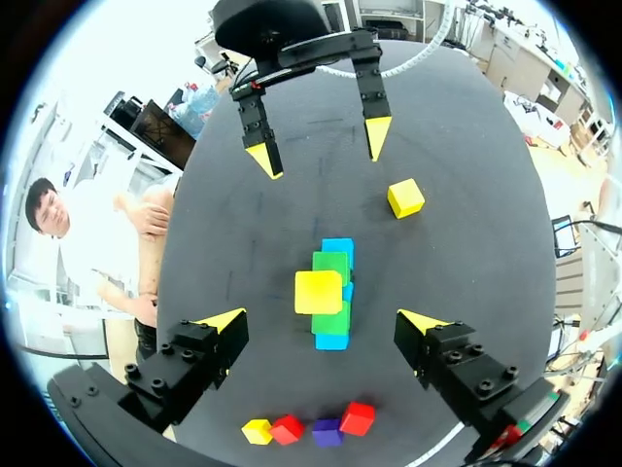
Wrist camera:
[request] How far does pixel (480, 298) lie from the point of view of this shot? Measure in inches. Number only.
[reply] 7.1
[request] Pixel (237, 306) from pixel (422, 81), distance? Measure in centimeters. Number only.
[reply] 50.6
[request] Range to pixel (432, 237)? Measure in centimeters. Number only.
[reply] 21.2
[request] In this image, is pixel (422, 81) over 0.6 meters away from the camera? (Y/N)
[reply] N
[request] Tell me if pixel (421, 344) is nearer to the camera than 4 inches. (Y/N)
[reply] Y
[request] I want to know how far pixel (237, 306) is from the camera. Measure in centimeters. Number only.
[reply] 24.5
